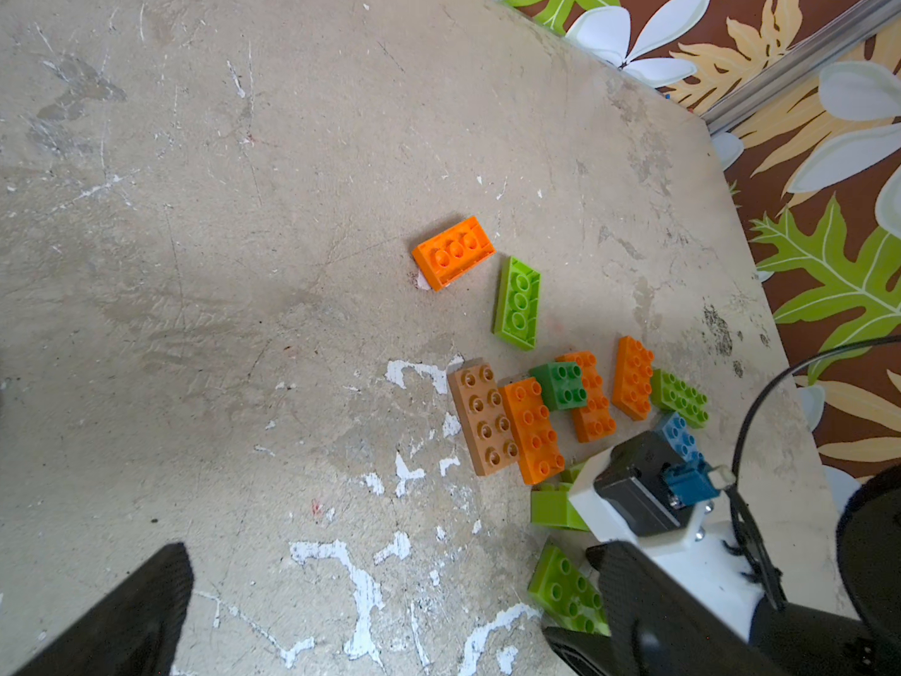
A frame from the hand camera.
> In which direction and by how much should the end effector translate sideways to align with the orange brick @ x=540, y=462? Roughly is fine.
Right: 9 centimetres
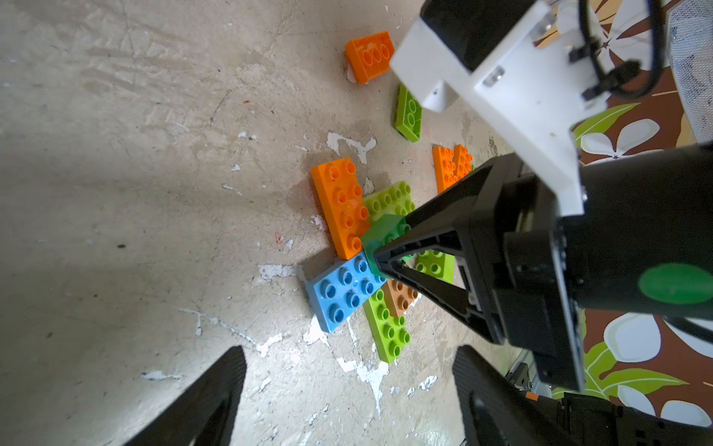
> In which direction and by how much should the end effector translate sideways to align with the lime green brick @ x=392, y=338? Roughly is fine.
Right: 3 centimetres
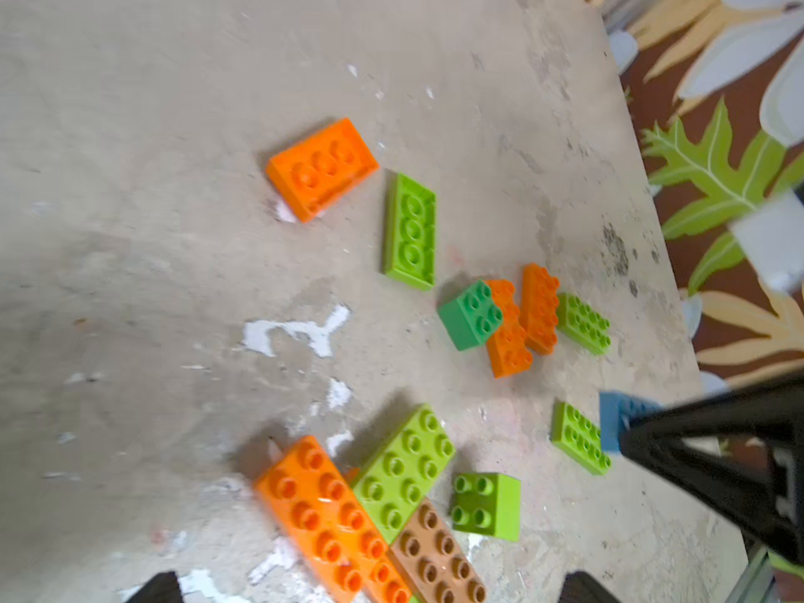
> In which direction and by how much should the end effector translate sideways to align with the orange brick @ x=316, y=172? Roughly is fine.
Left: 3 centimetres
